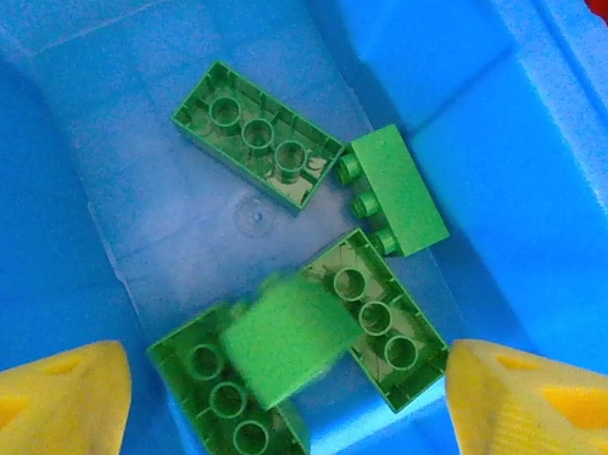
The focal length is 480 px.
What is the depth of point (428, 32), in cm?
13.9
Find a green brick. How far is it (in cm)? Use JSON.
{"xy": [234, 121], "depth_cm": 18.8}
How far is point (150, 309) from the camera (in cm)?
19.9
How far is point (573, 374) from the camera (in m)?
0.07
